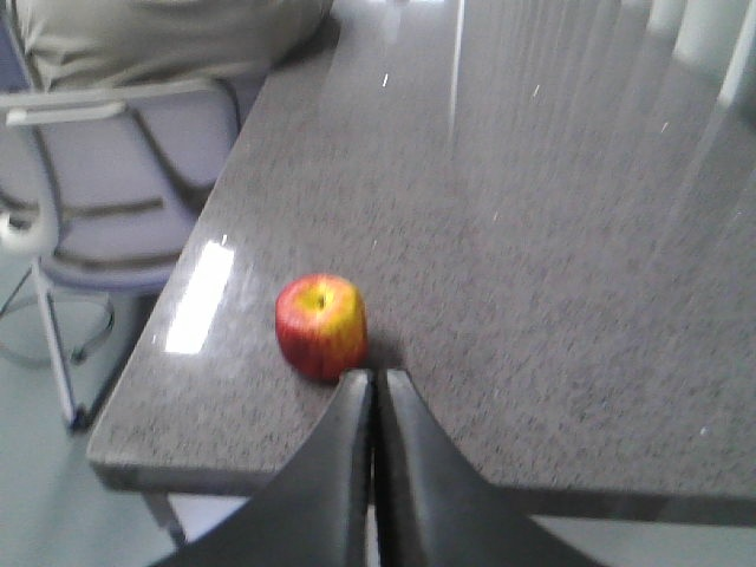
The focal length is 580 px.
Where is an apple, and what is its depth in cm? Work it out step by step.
Pixel: (320, 326)
Edges: (321, 274), (321, 380)
Span in the image = 380 - 274 = 106 px
Physical span: about 7.9 cm
Distance = focal length * physical span / span in the image = 580 * 7.9 / 106 = 43.2 cm
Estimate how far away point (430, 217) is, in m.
0.617
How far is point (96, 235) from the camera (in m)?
1.070
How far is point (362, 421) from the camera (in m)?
0.099
